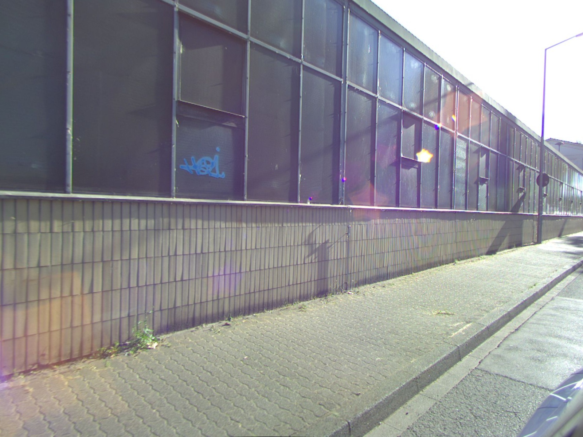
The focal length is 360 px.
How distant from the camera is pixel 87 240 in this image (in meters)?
2.98

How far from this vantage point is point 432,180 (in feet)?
27.7

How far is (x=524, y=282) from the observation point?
7294 millimetres

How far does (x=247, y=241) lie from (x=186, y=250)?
0.83 meters

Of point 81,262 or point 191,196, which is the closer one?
point 81,262

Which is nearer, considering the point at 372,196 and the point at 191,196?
the point at 191,196

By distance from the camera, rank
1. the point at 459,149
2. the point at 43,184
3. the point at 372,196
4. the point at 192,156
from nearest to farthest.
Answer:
1. the point at 43,184
2. the point at 192,156
3. the point at 372,196
4. the point at 459,149

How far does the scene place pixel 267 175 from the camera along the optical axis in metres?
4.63

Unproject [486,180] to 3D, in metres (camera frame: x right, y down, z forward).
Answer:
(5.95, -1.13, 11.43)

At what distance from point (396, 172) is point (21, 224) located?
6298 millimetres

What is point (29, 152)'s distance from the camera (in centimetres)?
276

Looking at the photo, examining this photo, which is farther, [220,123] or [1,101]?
[220,123]

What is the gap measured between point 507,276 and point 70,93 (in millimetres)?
8306

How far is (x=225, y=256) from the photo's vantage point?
13.3 feet

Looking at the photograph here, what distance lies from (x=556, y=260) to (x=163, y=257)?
11.6 meters

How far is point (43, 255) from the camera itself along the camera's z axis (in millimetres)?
2745

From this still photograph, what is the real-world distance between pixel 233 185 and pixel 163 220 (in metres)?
1.05

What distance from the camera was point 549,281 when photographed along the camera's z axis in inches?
293

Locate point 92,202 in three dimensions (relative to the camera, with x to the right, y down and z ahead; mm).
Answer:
(-1709, -133, 3008)

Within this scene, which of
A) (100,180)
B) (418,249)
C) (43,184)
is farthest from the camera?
(418,249)

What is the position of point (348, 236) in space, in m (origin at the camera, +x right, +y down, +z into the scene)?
(0.90, 0.28, 5.87)

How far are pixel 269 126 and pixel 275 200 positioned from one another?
93 cm

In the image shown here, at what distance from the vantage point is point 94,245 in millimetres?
3028
